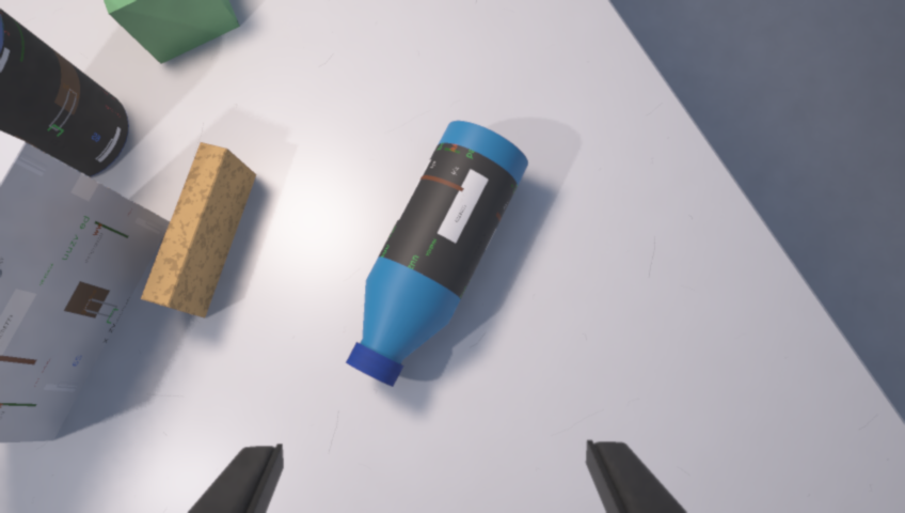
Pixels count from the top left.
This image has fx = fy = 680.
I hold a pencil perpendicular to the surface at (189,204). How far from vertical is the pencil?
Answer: 0 degrees.
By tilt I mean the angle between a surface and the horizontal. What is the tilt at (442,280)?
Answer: 40 degrees.
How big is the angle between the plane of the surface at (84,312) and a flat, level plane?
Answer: 90 degrees.
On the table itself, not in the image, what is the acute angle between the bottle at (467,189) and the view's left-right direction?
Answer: 63 degrees.
